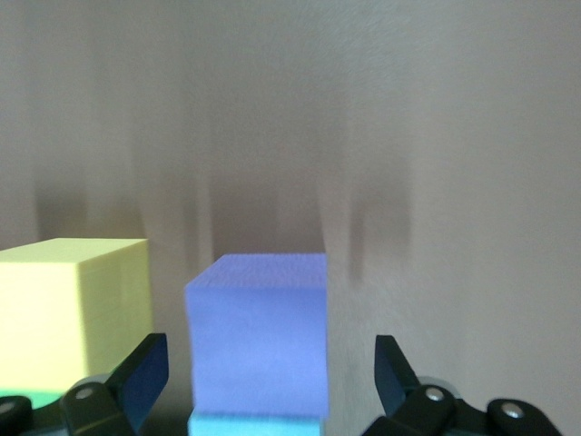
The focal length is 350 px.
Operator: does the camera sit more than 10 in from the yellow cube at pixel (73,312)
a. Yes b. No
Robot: b. No
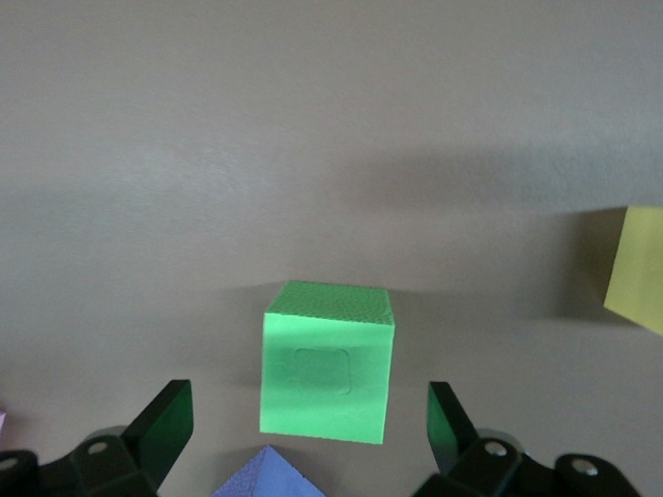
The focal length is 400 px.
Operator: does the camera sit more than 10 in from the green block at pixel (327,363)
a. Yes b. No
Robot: b. No
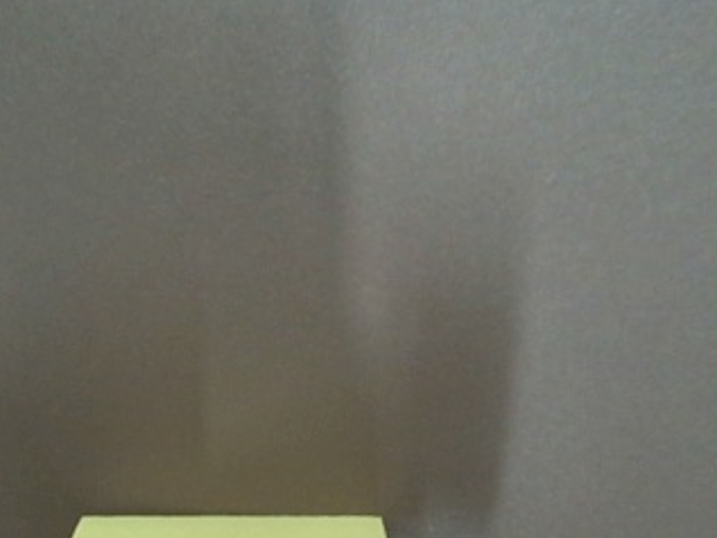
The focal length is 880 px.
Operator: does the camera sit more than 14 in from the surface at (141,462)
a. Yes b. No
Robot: b. No
